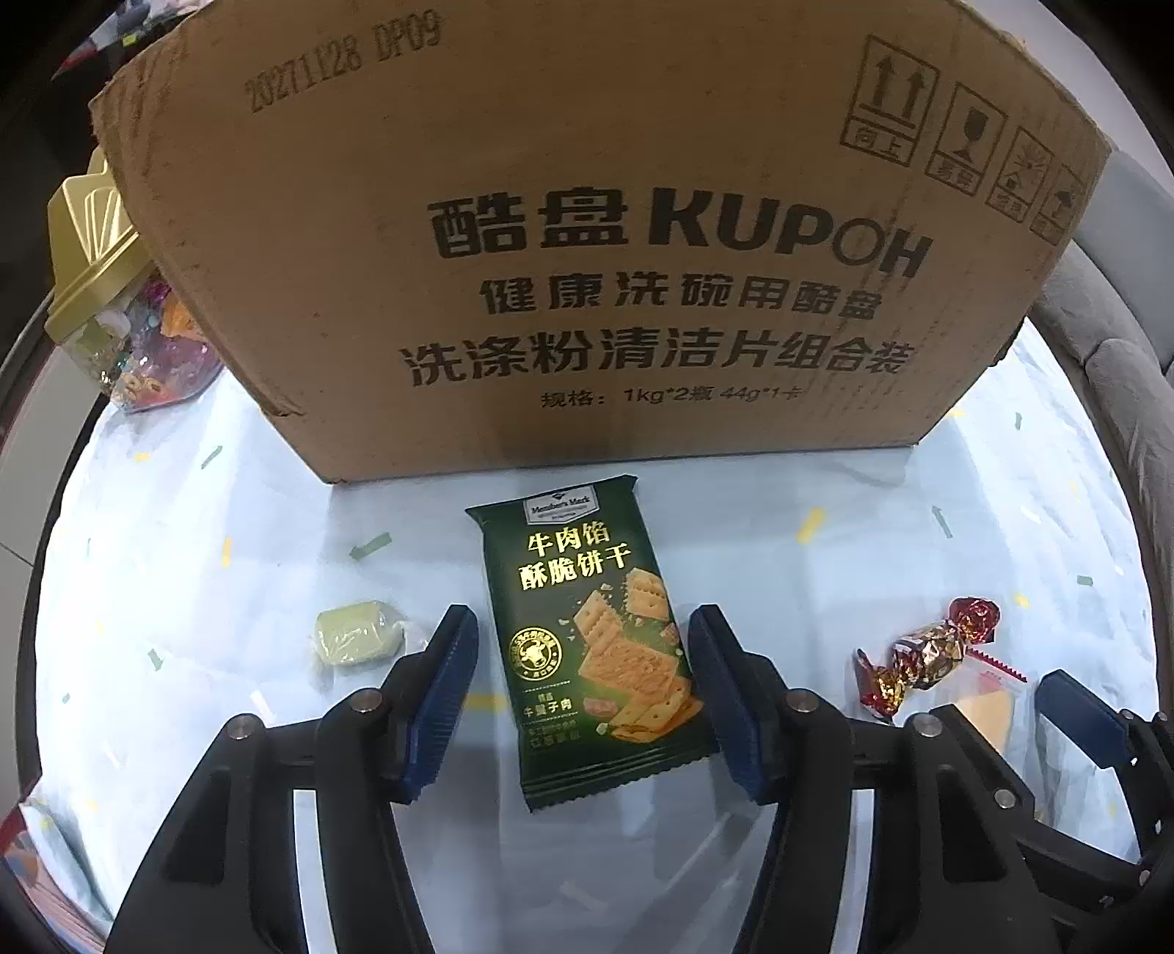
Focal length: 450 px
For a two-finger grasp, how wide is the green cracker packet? ~1.8 inches
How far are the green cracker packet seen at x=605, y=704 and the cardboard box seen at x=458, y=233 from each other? ~4.3 inches
